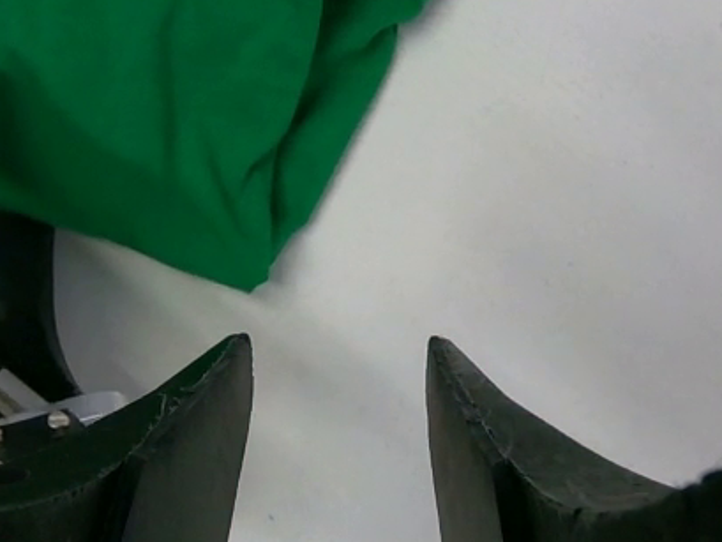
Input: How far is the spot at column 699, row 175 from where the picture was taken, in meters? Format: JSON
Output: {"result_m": 0.351}
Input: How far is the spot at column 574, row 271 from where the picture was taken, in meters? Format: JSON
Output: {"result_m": 0.353}
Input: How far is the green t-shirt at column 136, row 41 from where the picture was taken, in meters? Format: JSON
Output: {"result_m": 0.306}
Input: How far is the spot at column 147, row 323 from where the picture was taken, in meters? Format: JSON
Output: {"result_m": 0.347}
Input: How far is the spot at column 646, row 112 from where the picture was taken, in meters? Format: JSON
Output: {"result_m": 0.346}
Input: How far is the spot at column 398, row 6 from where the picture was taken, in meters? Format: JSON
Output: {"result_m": 0.321}
